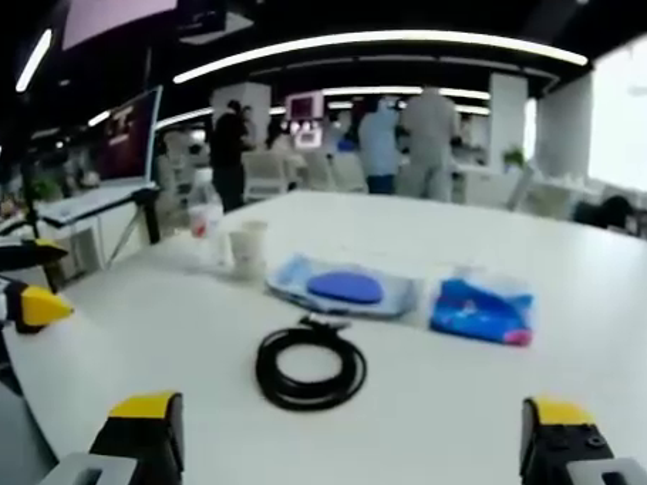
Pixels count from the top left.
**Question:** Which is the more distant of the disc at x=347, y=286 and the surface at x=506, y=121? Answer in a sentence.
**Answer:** Comparing the disc at x=347, y=286 with the surface at x=506, y=121, the object at greater depth is the surface at x=506, y=121.

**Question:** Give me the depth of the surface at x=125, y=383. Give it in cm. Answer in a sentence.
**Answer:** The depth of the surface at x=125, y=383 is 24.4 cm.

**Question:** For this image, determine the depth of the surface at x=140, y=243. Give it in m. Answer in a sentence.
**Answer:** The range from the camera to the surface at x=140, y=243 is 1.786 m.

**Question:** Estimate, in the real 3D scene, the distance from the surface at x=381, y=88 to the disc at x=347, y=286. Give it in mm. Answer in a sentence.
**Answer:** The distance of the surface at x=381, y=88 from the disc at x=347, y=286 is about 5864 mm.

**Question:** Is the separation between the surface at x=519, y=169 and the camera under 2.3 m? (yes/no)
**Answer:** No.

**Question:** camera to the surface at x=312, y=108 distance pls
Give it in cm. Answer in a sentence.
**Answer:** The distance from the camera to the surface at x=312, y=108 is 343.1 cm.

